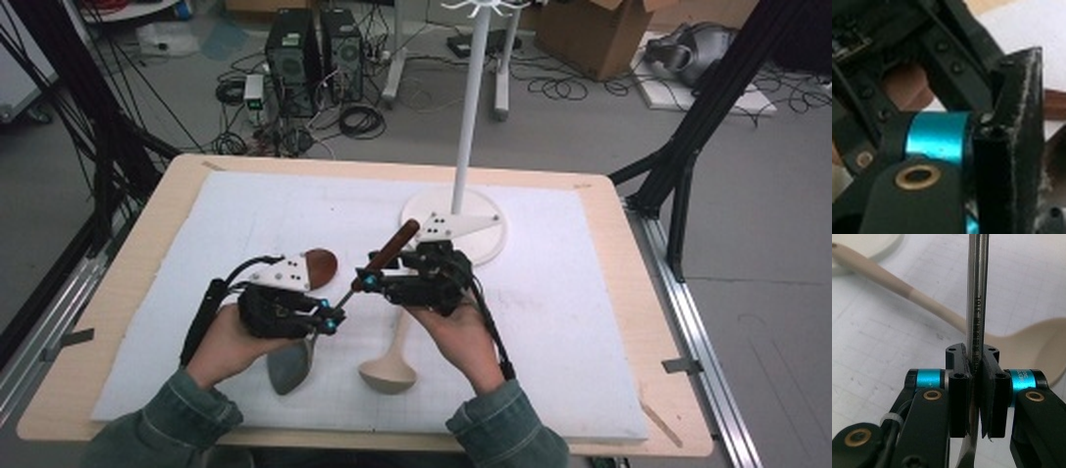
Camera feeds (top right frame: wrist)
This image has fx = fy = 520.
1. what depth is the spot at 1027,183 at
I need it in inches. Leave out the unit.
3.5
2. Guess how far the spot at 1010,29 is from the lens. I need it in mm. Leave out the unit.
475
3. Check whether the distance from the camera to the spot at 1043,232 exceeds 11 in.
nope
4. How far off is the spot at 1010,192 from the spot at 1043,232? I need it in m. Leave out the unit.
0.105
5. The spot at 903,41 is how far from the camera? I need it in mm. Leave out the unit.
205
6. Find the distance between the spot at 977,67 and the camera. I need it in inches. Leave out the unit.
8.0
